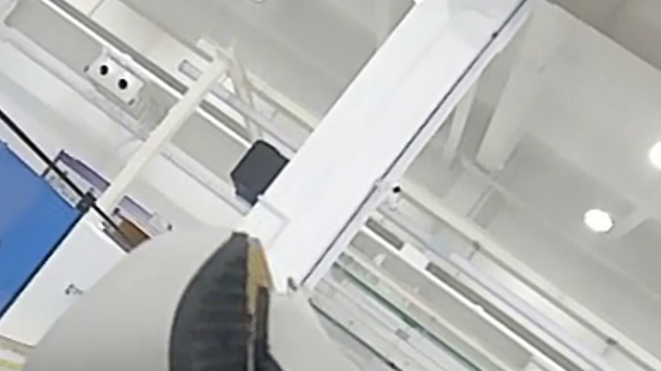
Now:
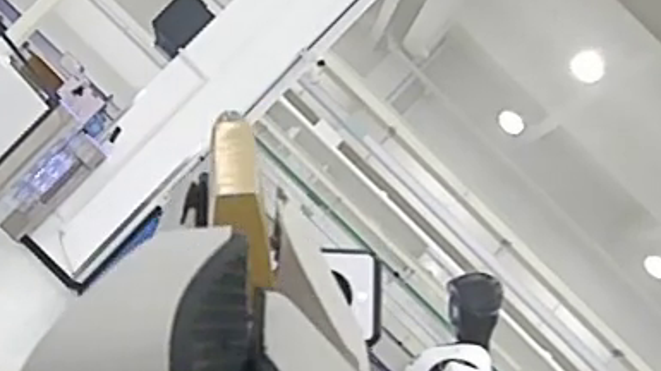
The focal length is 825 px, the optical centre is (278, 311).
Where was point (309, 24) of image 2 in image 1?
[380, 155]
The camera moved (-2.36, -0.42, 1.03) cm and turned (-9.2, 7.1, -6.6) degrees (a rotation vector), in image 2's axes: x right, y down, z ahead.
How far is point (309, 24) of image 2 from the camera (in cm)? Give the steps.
Same point in image 1: (380, 155)
Lens distortion: small
Corrected for the turn = (380, 155) rotated by (9.2, -7.1, 6.6) degrees = (305, 22)
Disparity in x = 305 - 309 = -4 px, too small to triangulate
Depth ≈ 397.7 cm
